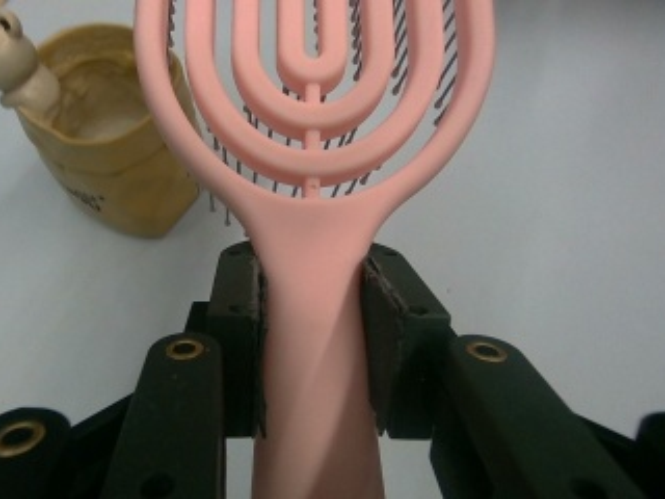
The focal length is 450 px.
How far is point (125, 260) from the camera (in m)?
0.238
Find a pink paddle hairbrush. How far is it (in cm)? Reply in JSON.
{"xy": [318, 287], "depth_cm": 7.8}
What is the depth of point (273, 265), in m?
0.080
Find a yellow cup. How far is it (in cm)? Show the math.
Location: (123, 177)
Edge pixels: (58, 33), (143, 236)
Span in the image = √((143 − 58)² + (236 − 33)²) = 220 px
Physical span ≈ 10.2 cm
Depth = focal length × physical span ÷ span in the image = 450 × 10.2 ÷ 220 = 20.9 cm
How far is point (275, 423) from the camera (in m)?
0.072
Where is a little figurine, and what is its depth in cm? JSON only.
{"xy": [1, 57], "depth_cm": 17.2}
